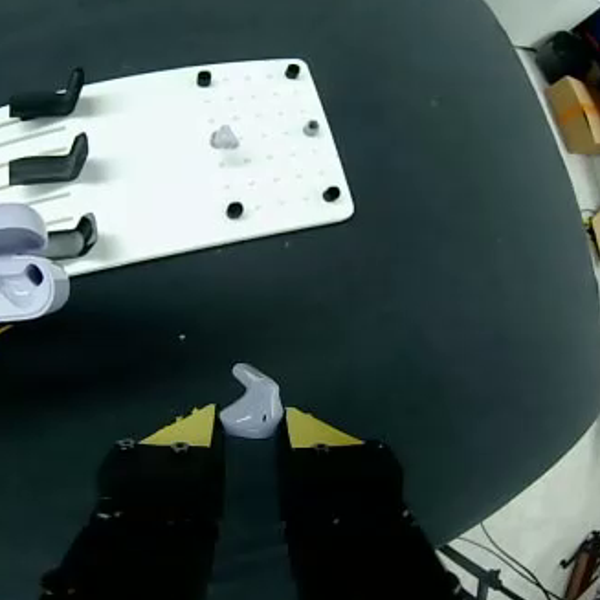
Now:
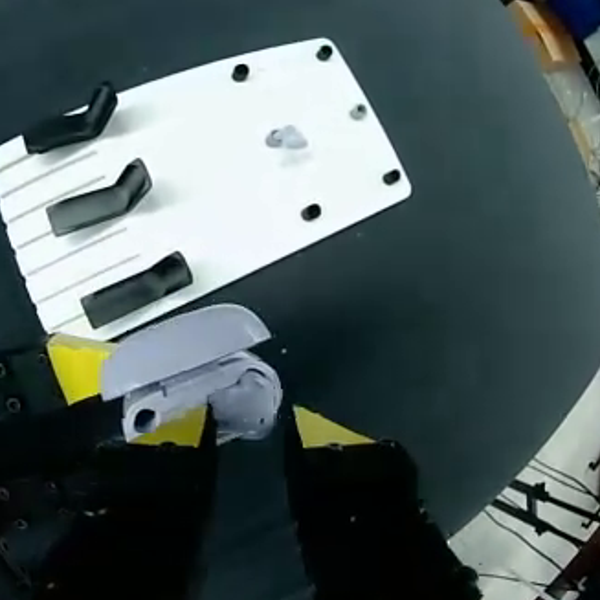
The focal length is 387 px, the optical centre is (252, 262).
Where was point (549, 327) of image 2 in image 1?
[504, 394]
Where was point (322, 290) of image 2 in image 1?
[232, 288]
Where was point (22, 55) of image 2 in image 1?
[36, 40]
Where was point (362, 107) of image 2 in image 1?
[315, 124]
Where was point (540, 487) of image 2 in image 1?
[494, 573]
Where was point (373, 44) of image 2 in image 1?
[353, 72]
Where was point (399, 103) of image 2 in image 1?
[364, 129]
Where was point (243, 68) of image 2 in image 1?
[206, 75]
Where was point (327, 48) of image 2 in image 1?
[295, 67]
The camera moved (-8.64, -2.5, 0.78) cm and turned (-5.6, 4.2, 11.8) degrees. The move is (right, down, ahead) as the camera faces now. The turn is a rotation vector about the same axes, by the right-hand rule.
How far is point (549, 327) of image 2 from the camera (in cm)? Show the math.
Match in image 1: (504, 394)
Lens distortion: too large to triangulate
Depth by eye ≈ 34.8 cm
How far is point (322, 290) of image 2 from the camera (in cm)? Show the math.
Match in image 1: (232, 288)
Lens distortion: small
With the camera's turn undone = (232, 288) rotated by (5.6, -4.2, -11.8) degrees = (206, 257)
Disparity in x = 206 − 322 = -116 px
Pixels from centre = 206 − 252 = -46 px
Depth = (focal length × move right − pixels from centre × move ahead) ÷ disparity = (387 × (-8.64) − (-46) × 0.78) ÷ (-116) = (-3343.68 − (-35.88)) ÷ (-116) = -3307.8 ÷ (-116) = 28.5 cm
